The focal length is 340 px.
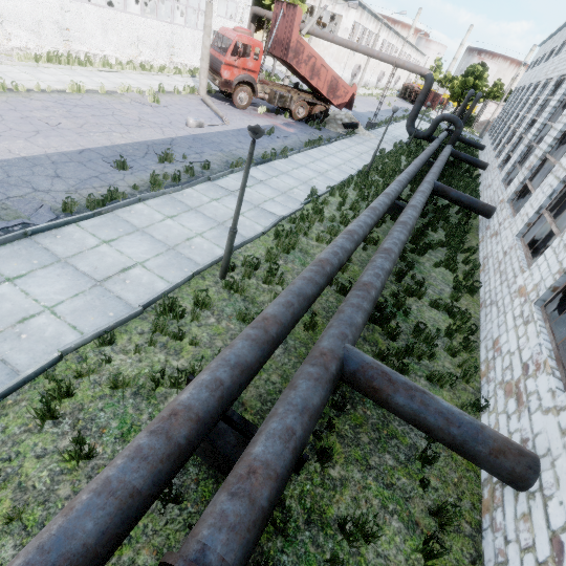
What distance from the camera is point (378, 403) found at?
507cm

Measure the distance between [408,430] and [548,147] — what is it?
13.1 metres

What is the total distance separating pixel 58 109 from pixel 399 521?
16.3 meters

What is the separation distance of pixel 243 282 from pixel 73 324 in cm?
324

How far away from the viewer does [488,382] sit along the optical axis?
7162 millimetres

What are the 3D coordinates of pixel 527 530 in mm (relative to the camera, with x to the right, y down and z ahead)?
(3045, 3089, 4166)

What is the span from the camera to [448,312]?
930 centimetres

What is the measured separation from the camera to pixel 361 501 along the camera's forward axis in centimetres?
474

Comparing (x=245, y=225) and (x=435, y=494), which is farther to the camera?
(x=245, y=225)

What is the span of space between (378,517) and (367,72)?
71763 millimetres

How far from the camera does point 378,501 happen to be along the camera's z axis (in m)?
4.81

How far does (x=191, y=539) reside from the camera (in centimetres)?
292

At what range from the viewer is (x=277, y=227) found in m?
9.73

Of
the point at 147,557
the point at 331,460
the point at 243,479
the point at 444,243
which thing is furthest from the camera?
the point at 444,243

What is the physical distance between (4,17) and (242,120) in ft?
38.0

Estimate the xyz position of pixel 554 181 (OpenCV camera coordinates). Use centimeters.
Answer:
(807, -299, 1004)

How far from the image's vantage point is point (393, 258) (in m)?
8.24

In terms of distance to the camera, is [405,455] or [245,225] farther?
[245,225]

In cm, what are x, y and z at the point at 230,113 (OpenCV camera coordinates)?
(-312, -992, 1975)

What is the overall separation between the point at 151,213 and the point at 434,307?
26.8 feet

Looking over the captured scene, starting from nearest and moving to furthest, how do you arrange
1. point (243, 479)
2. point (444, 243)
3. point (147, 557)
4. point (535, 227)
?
1. point (243, 479)
2. point (147, 557)
3. point (535, 227)
4. point (444, 243)

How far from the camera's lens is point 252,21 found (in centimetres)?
3102

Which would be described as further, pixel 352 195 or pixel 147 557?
pixel 352 195
